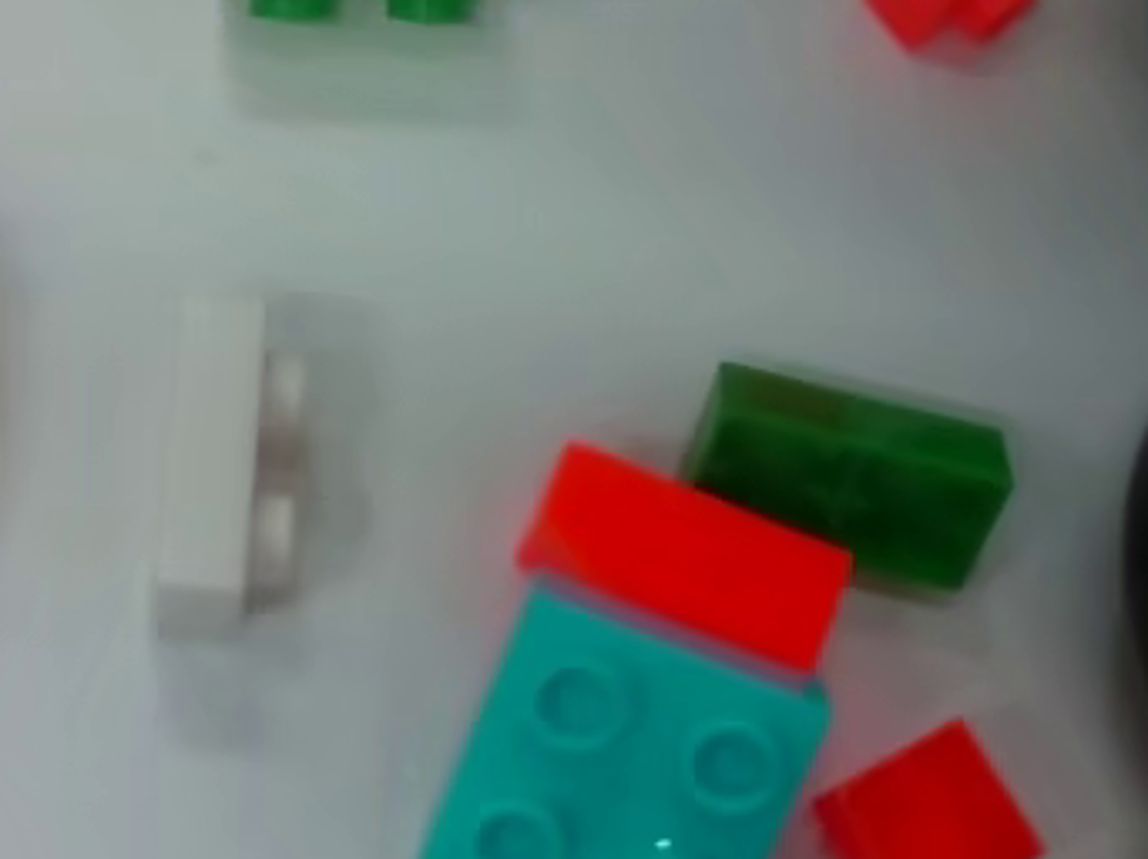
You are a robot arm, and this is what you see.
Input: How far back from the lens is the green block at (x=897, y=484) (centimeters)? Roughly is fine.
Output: 21 cm
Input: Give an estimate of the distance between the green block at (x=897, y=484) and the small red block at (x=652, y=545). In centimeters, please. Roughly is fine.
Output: 3 cm
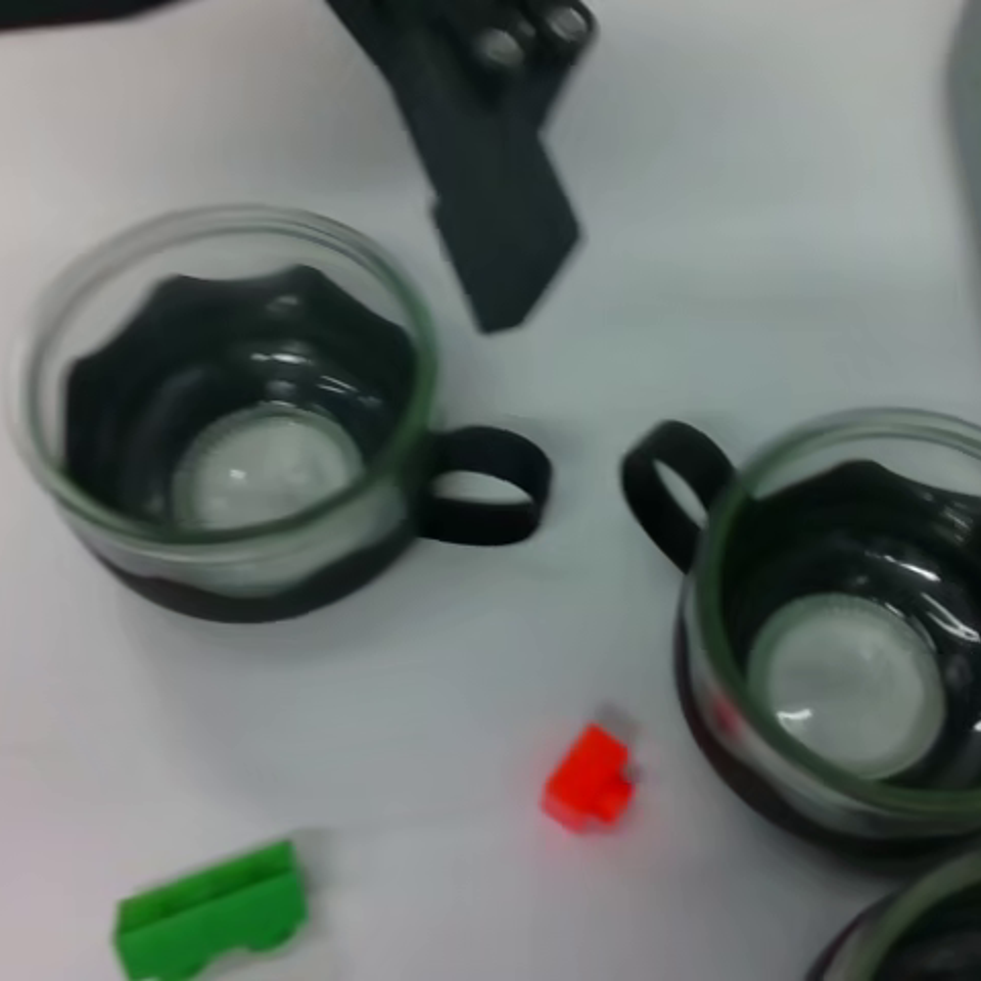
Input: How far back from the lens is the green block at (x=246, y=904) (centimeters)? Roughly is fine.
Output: 22 cm
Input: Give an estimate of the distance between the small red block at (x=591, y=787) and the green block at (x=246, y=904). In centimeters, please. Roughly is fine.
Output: 6 cm
